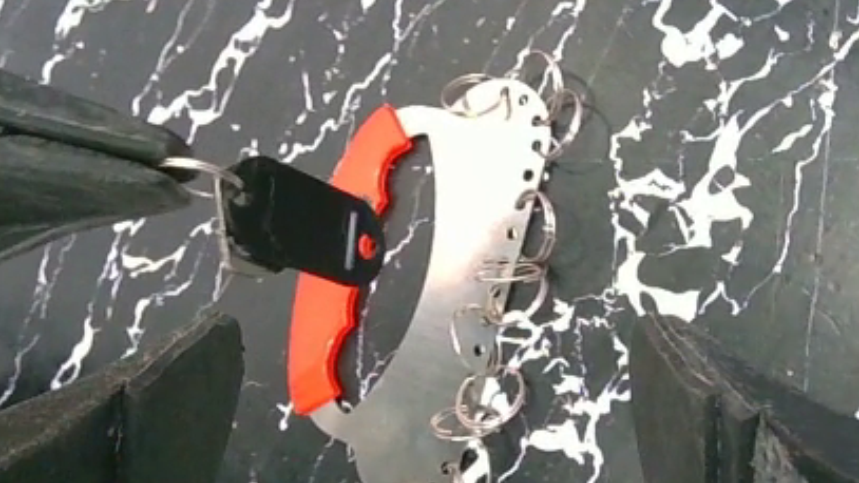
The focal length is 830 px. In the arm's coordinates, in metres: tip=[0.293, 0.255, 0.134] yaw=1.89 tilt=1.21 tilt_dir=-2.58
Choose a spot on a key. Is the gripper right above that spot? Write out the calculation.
Key: pixel (288, 220)
Where the gripper would land: (654, 375)
Gap right in the picture ≈ -0.040 m
Gap up in the picture ≈ 0.026 m
Picture right, in the arm's axes = (cos(yaw), sin(yaw)) = (cos(1.89), sin(1.89)) = (-0.314, 0.949)
Picture up, in the arm's axes = (-sin(yaw), cos(yaw)) = (-0.949, -0.314)
Move = gap right × picture right + gap up × picture up = -0.040 × (-0.314, 0.949) + 0.026 × (-0.949, -0.314) = (-0.012, -0.046) m
Target = tip + move = (0.293, 0.255) + (-0.012, -0.046) = (0.281, 0.209) m
Distance to move = √((-0.012)² + (-0.046)²) = 0.048 m
Lined up (within 0.02 m)? 0.048 ≥ 0.02, so no
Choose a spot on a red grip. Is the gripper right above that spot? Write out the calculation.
Red grip: pixel (323, 319)
Where the gripper would land: (654, 375)
Gap right in the picture ≈ -0.122 m
Gap up in the picture ≈ 0.026 m
Picture right, in the arm's axes = (cos(yaw), sin(yaw)) = (cos(1.89), sin(1.89)) = (-0.314, 0.949)
Picture up, in the arm's axes = (-sin(yaw), cos(yaw)) = (-0.949, -0.314)
Move = gap right × picture right + gap up × picture up = -0.122 × (-0.314, 0.949) + 0.026 × (-0.949, -0.314) = (0.014, -0.124) m
Target = tip + move = (0.293, 0.255) + (0.014, -0.124) = (0.307, 0.131) m
Distance to move = √(0.014² + (-0.124)²) = 0.125 m
Lined up (within 0.02 m)? 0.125 ≥ 0.02, so no
